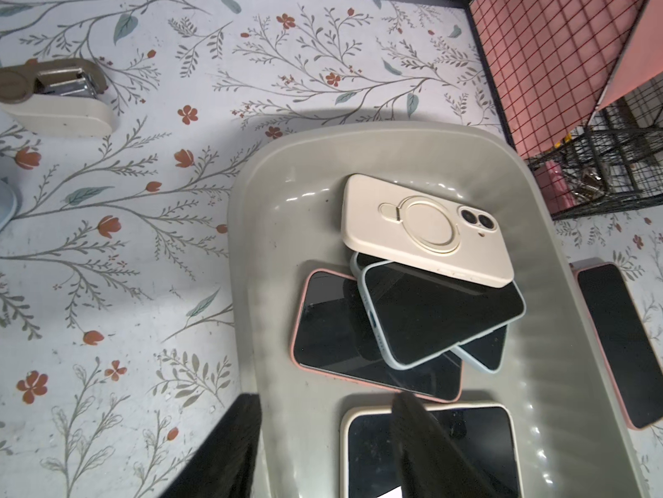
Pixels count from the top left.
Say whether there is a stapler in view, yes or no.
Yes, at the upper left.

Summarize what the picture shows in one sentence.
A robot gripper is positioned over a light grey bin of smartphones on a flower-patterned surface.

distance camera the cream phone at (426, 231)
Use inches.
Around 9.4 inches

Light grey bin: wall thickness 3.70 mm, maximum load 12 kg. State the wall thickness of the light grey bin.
The light grey bin's wall thickness is 3.70 mm.

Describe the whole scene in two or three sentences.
A light grey plastic bin holding several smartphones sits on a white surface printed with branches, leaves and orange flowers. Another phone with a pinkish edge lies to the right of the bin, below a black wire mesh basket with something pink in it. A stapler rests at the upper left, and dark gripper fingers reach in from the bottom.

